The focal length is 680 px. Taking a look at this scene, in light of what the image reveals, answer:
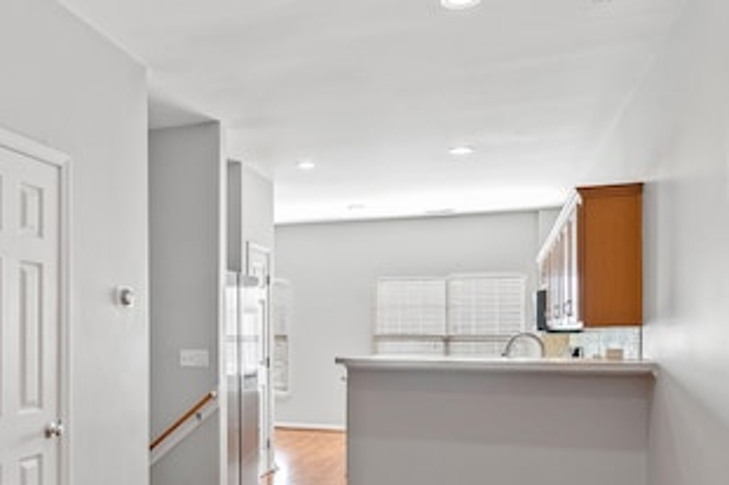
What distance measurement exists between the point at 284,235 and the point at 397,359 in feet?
17.6

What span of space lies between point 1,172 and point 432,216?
273 inches

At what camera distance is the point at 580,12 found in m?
3.45

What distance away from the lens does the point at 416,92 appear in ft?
14.5

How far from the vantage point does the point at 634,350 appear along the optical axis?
442cm

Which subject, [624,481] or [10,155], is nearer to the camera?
[10,155]

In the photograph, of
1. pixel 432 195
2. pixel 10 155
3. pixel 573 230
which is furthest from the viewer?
pixel 432 195

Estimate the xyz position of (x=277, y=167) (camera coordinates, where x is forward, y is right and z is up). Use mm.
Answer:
(6166, -821, 664)

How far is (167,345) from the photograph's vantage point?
475cm

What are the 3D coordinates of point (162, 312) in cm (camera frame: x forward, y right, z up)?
(478, -150, -52)

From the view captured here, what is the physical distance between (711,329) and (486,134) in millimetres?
2924

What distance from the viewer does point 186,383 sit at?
470cm

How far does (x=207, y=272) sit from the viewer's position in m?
4.70

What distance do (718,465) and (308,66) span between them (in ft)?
8.91

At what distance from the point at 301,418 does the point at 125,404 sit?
591 centimetres

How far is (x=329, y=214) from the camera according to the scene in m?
8.77

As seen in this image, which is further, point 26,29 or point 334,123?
point 334,123

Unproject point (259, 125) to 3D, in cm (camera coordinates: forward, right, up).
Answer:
(491, -79, 83)

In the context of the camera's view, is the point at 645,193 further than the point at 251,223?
No

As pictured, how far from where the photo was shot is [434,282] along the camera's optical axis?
890 cm

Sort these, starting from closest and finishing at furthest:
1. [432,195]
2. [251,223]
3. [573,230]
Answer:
[573,230], [251,223], [432,195]

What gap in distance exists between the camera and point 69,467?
2781 mm

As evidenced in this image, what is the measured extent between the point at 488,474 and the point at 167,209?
2.82 metres
